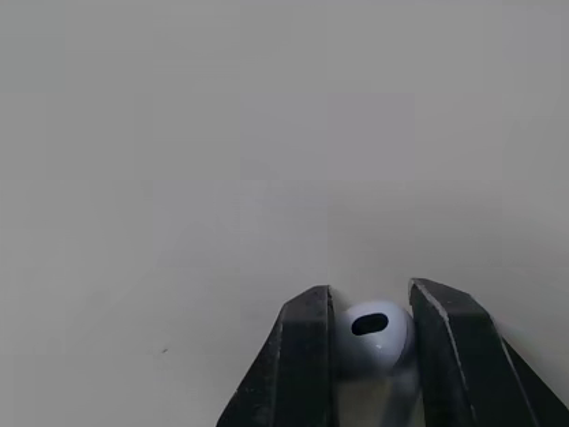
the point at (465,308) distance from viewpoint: 7.7 centimetres
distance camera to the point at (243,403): 6.8 centimetres
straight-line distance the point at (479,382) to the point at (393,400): 3.0 centimetres
